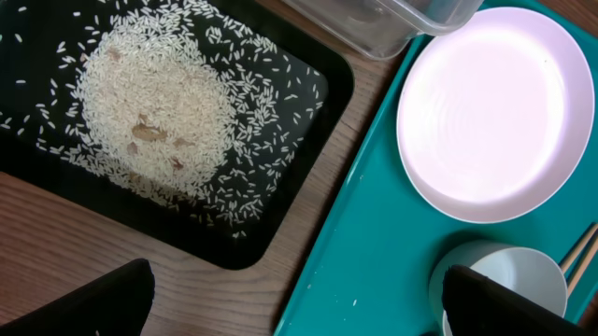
The teal tray at (387, 237) is out of line with the gripper, and to fix that it must be moved in the image to the left.
The teal tray at (387, 237) is placed, relative to the round white plate at (495, 119), to the left in this shot.
Since the teal tray at (387, 237) won't move, the black tray at (30, 59) must go to the right in the image to meet it.
Vertical direction of the black tray at (30, 59) from the teal tray at (387, 237) in the frame: up
For the teal tray at (387, 237) versus the round white plate at (495, 119) in the camera frame, the vertical direction is down.
